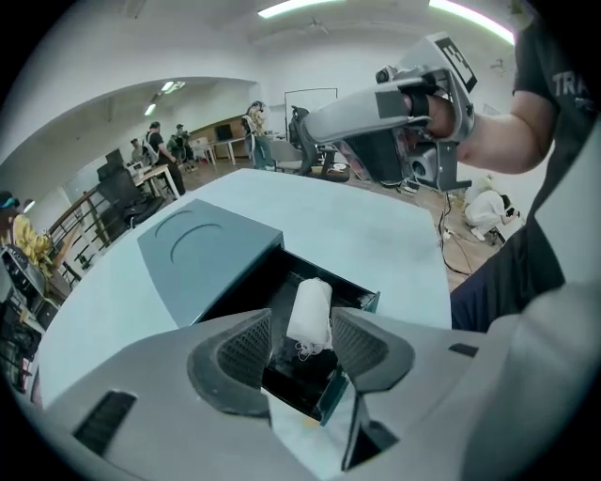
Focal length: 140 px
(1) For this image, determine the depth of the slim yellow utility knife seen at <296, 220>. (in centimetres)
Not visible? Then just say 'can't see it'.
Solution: can't see it
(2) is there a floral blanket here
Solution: No
(3) Need depth of the spot at pixel <343, 175> from the camera. (in centimetres)
Solution: ~147.5 centimetres
